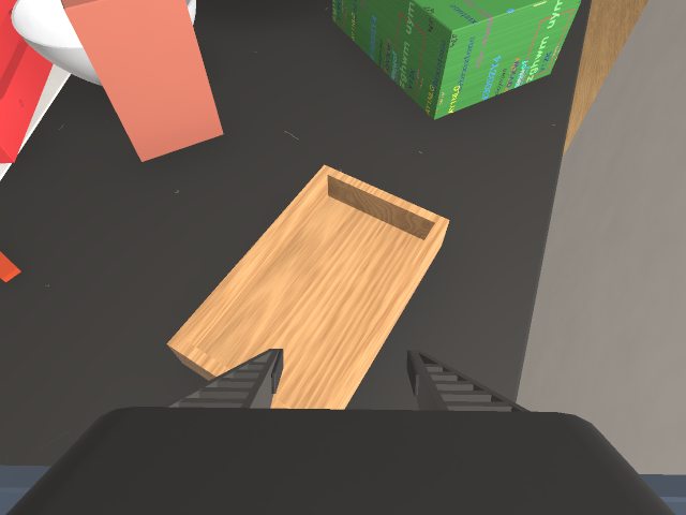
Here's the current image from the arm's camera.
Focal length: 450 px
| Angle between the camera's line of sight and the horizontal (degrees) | 56 |
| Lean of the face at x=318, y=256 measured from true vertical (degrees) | 90 |
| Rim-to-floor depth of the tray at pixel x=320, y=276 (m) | 0.020 |
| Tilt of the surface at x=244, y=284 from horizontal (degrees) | 90 |
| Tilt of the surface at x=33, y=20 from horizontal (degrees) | 70 |
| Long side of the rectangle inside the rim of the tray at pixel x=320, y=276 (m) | 0.133 |
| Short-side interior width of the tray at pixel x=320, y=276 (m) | 0.076 |
